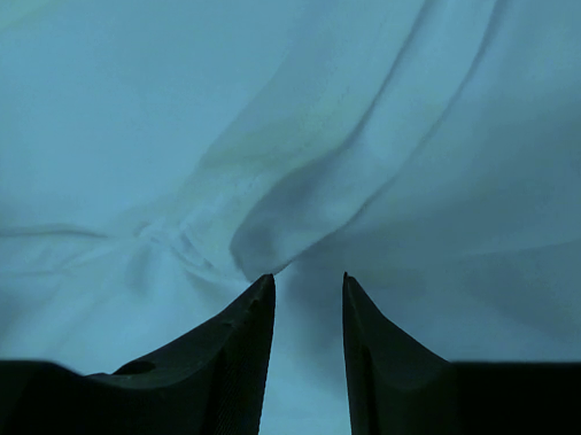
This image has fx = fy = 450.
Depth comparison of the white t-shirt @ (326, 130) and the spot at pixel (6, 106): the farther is the spot at pixel (6, 106).
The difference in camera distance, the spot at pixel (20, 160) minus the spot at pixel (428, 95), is 9.2 centimetres.
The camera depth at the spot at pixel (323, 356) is 19.0 centimetres.
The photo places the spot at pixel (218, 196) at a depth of 19.1 centimetres.
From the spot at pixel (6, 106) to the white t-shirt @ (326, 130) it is 16.9 centimetres.
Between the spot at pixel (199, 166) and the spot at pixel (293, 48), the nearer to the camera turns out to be the spot at pixel (293, 48).
